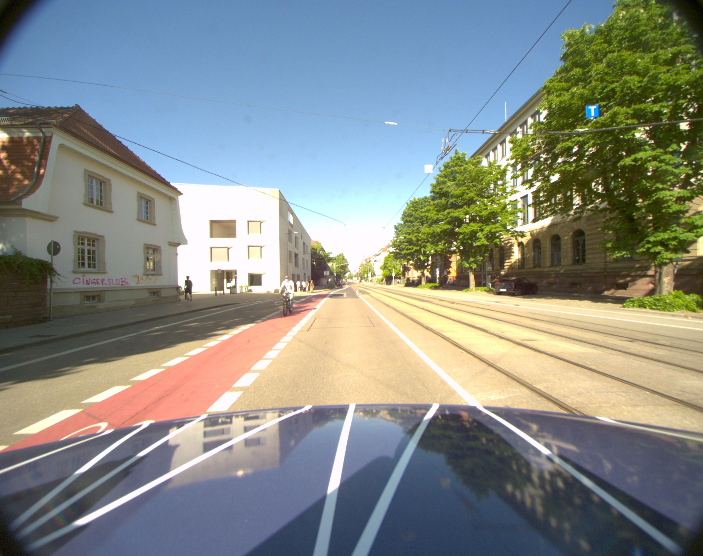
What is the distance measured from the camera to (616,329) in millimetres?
7858

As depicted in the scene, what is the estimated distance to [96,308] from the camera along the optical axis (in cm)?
1220

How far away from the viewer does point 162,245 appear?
16808 millimetres

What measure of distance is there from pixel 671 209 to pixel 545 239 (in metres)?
15.6

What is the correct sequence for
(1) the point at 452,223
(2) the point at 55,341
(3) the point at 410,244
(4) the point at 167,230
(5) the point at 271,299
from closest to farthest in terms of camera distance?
(2) the point at 55,341 < (4) the point at 167,230 < (5) the point at 271,299 < (1) the point at 452,223 < (3) the point at 410,244

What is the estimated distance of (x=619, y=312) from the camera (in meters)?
11.5

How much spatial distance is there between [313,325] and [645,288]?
21.4 meters

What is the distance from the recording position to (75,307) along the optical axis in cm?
1128

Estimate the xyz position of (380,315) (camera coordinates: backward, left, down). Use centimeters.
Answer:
(-1175, -134, 163)

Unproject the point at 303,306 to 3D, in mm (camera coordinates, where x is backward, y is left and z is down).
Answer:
(-16278, 3274, 1669)

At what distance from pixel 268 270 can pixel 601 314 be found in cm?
3107

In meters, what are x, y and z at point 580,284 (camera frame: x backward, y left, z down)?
(-20.65, -19.02, 0.30)

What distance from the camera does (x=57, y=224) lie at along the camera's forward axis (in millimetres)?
10671

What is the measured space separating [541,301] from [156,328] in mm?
21715

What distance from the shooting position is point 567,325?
27.9ft

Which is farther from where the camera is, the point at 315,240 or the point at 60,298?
the point at 315,240

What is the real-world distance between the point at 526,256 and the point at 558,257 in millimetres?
3546

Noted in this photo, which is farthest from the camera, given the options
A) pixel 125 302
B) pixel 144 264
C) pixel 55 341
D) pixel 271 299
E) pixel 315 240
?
pixel 315 240

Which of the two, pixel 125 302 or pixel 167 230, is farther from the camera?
pixel 167 230

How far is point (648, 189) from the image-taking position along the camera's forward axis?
977 cm

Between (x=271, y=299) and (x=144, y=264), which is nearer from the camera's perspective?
(x=144, y=264)

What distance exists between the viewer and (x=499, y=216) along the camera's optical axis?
24.8 m

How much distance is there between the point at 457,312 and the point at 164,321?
13775mm
